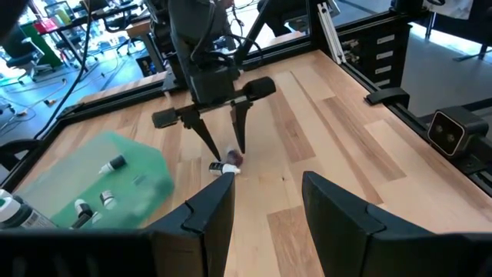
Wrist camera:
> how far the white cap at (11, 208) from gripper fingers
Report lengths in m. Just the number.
0.361
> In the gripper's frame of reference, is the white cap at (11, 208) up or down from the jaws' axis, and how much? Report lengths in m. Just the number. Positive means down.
0.126
